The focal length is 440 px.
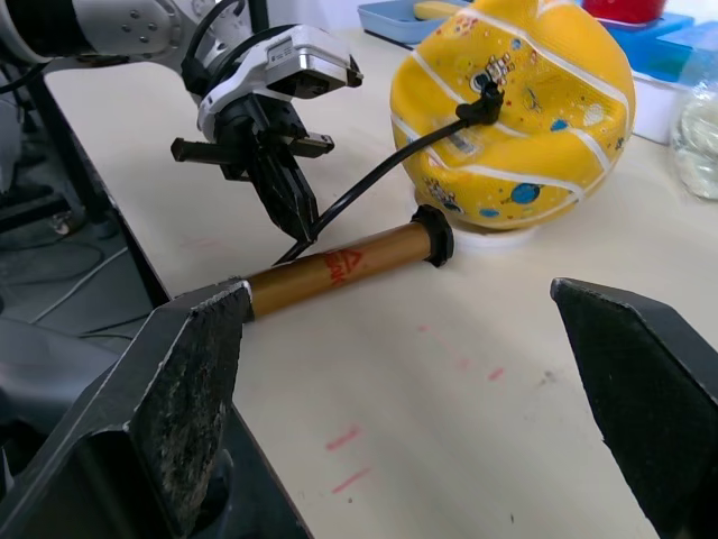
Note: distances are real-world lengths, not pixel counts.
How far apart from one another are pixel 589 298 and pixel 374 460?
0.164 metres

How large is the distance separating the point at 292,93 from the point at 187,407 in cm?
25.9

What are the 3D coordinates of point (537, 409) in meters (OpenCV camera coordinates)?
(0.097, 0.078, 0.237)

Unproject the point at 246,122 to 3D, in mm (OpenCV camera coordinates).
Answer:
(-72, -90, 281)

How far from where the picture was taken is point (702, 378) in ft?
0.199

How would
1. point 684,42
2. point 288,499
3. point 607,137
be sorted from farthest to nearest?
1. point 684,42
2. point 607,137
3. point 288,499

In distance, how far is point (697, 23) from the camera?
1.677 ft

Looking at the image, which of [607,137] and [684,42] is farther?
[684,42]

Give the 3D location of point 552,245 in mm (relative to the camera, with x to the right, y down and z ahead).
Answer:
(152, -15, 346)

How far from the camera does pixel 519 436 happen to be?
226 mm

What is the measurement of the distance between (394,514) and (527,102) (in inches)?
10.43

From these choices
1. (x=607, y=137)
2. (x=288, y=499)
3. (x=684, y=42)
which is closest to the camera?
(x=288, y=499)

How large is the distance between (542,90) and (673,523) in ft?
0.934

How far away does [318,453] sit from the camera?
223 millimetres

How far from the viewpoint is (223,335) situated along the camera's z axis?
85mm

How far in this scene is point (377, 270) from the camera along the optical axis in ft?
0.991

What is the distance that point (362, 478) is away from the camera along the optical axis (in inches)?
8.36

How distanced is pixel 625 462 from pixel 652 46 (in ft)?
1.791

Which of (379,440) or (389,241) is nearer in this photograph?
(379,440)

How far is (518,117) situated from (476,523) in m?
0.250

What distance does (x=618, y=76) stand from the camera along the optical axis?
27.2 cm

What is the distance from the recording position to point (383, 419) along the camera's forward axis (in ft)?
0.773
